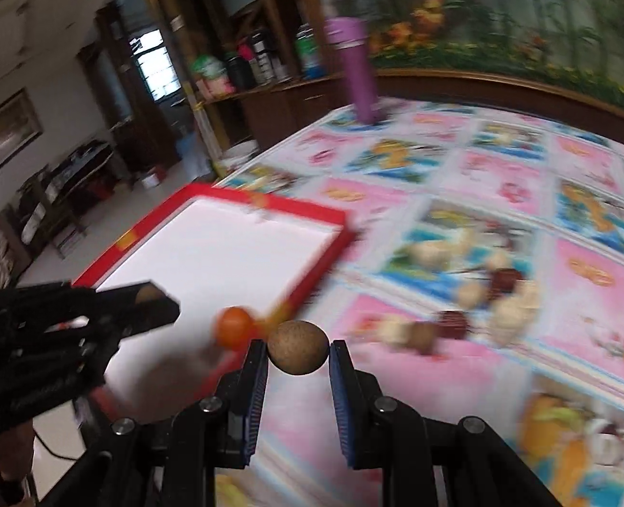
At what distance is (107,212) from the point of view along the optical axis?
2.840 meters

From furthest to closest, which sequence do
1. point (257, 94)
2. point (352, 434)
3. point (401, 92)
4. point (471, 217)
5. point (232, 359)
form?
point (257, 94) > point (401, 92) > point (471, 217) > point (232, 359) > point (352, 434)

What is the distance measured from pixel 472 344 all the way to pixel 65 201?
12.204 feet

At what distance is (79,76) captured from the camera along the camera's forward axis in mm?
2946

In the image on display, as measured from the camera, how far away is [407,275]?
23.0 centimetres

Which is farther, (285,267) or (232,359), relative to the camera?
(285,267)

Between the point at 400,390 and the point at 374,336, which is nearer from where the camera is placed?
the point at 400,390

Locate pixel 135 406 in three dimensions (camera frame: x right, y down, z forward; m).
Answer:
(-0.138, 0.119, 0.178)

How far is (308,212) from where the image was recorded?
295mm

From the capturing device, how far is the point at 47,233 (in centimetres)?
231.0

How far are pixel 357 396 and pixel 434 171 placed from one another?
1.091 ft

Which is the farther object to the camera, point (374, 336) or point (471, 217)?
point (471, 217)

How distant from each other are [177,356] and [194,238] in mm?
161

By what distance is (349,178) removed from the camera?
372 mm

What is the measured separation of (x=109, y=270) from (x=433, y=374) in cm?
37.4

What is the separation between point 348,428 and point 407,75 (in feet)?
4.501

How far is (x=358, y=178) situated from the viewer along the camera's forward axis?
0.365m

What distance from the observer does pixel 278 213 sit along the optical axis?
0.319 m

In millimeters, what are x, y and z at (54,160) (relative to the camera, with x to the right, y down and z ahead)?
(-3912, -1531, 3087)

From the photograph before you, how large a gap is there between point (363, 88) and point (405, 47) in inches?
35.53

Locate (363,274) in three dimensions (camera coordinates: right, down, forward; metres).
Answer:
(0.043, 0.017, 0.242)

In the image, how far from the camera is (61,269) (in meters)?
2.134

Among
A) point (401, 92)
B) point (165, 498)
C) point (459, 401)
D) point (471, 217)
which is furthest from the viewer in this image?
point (401, 92)
